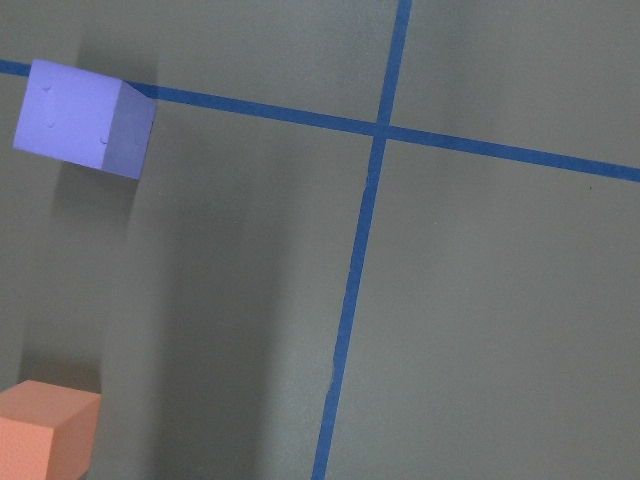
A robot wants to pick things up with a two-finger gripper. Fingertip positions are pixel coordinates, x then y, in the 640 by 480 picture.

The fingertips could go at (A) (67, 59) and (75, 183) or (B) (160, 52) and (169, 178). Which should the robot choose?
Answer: A

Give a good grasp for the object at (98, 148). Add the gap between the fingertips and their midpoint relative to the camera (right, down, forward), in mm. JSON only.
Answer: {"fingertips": [[77, 179], [112, 71]], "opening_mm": 81, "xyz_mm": [-160, -80, 328]}

